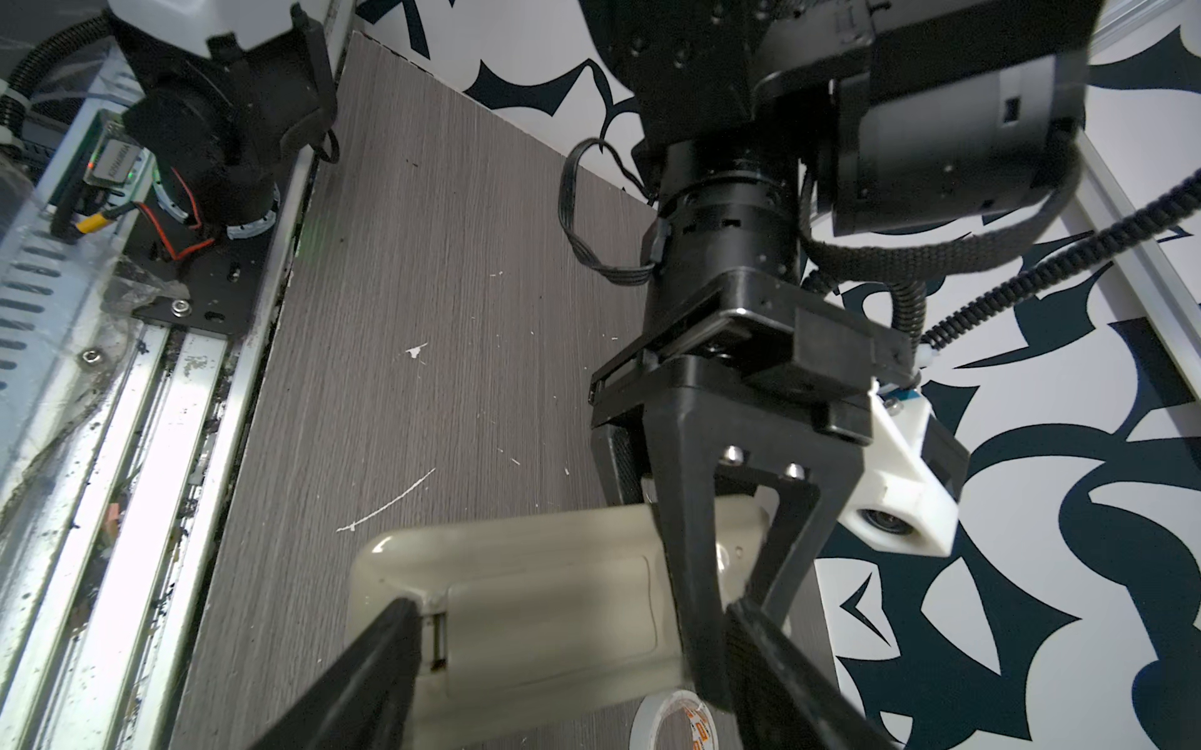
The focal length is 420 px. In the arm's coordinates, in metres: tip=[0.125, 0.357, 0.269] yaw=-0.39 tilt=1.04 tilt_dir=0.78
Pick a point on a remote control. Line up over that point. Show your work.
Remote control: pixel (538, 584)
Where the gripper would land: (536, 618)
Gap right in the picture ≈ 0.000 m
Gap up in the picture ≈ 0.008 m
Picture right, in the arm's axes = (cos(yaw), sin(yaw)) = (cos(-0.39), sin(-0.39)) = (0.925, -0.380)
Picture up, in the arm's axes = (-sin(yaw), cos(yaw)) = (0.380, 0.925)
Move = gap right × picture right + gap up × picture up = 0.000 × (0.925, -0.380) + 0.008 × (0.380, 0.925) = (0.003, 0.007) m
Goal = tip + move = (0.125, 0.357) + (0.003, 0.007) = (0.128, 0.364) m
Distance to move = √(0.003² + 0.007²) = 0.008 m
Lined up to begin with (within 0.02 m)? 0.008 < 0.02, so yes
